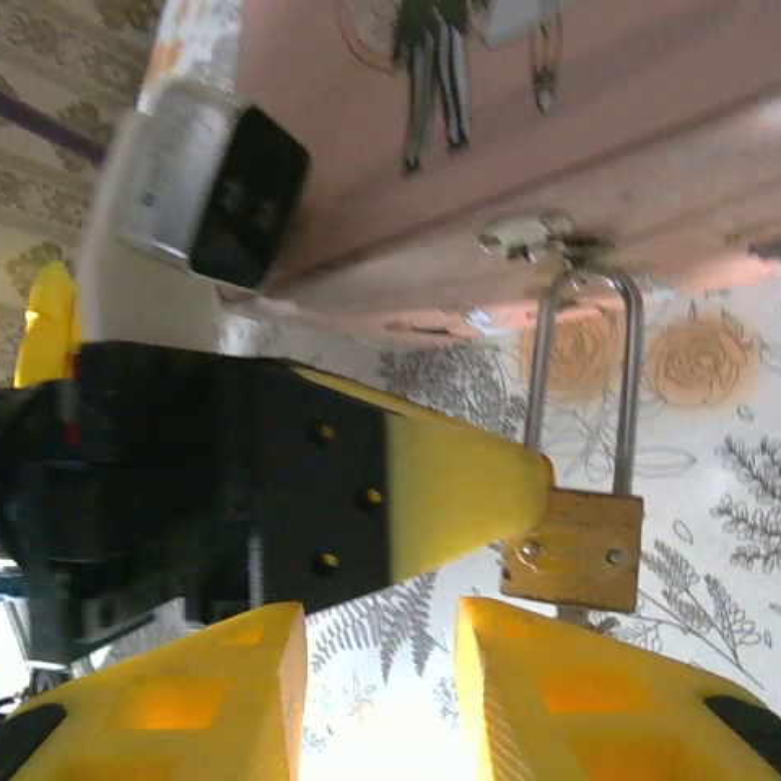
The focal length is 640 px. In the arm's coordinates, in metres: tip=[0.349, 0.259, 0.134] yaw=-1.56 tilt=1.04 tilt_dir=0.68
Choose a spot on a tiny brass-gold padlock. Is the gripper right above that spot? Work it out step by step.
Tiny brass-gold padlock: pixel (575, 554)
Where the gripper would land: (601, 613)
Gap right in the image ≈ -0.002 m
Gap up in the image ≈ 0.012 m
Image right, in the arm's axes = (cos(yaw), sin(yaw)) = (cos(-1.56), sin(-1.56)) = (0.011, -1.000)
Image up, in the arm's axes = (-sin(yaw), cos(yaw)) = (1.000, 0.011)
Move = gap right × image right + gap up × image up = -0.002 × (0.011, -1.000) + 0.012 × (1.000, 0.011) = (0.012, 0.002) m
Goal = tip + move = (0.349, 0.259) + (0.012, 0.002) = (0.361, 0.261) m
Length of the move = √(0.012² + 0.002²) = 0.012 m
Lined up (within 0.02 m)? 0.012 < 0.02, so yes
